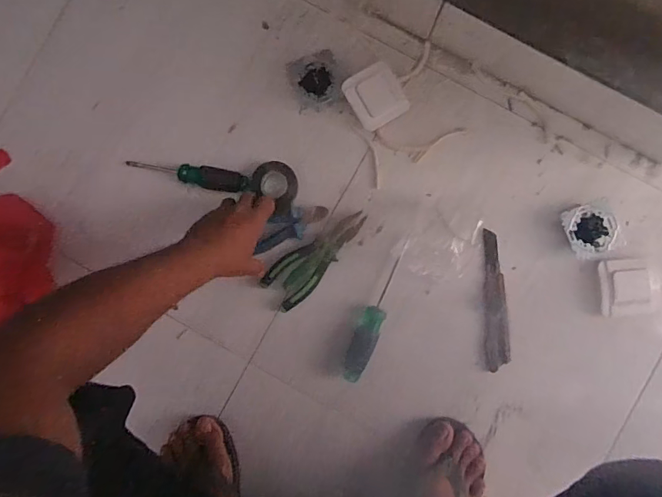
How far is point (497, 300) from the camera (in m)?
0.621
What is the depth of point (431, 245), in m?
0.619
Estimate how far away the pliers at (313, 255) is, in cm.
62.4
